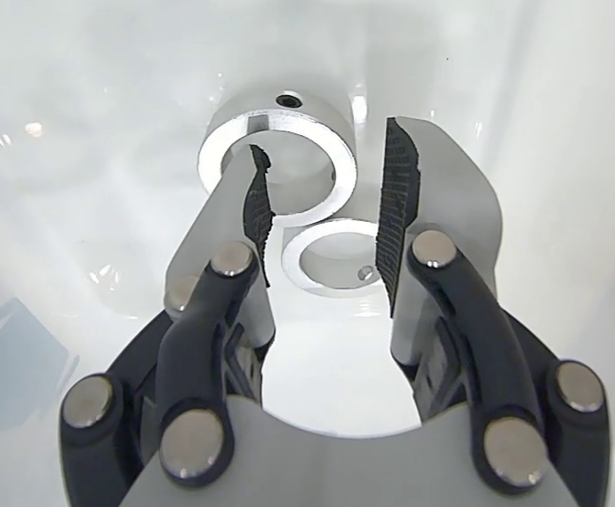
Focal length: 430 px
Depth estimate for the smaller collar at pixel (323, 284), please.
Maybe 18.5 centimetres.
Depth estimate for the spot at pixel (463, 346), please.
Maybe 7.4 centimetres.
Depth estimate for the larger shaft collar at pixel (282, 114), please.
Maybe 11.8 centimetres.
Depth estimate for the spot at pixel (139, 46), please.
Maybe 12.0 centimetres.
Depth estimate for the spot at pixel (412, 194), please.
Maybe 9.3 centimetres.
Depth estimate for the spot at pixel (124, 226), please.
Maybe 18.4 centimetres.
